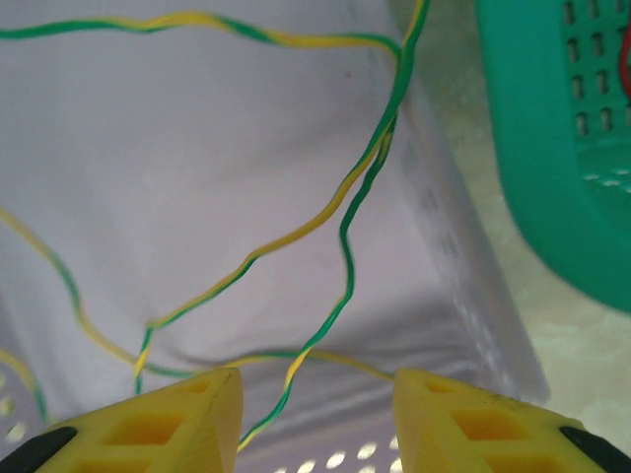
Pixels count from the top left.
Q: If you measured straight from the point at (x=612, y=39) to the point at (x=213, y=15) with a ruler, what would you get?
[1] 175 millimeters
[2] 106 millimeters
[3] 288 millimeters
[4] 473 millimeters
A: 1
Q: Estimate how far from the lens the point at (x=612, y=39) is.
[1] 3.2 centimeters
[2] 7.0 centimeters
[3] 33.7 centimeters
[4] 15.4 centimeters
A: 4
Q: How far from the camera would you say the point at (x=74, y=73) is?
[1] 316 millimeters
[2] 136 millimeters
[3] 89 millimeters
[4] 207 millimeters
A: 4
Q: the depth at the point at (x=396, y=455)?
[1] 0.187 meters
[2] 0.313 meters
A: 1
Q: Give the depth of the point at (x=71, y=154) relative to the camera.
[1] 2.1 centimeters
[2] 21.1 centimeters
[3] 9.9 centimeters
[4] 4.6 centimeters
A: 2
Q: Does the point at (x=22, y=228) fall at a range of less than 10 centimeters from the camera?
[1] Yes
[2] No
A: 2
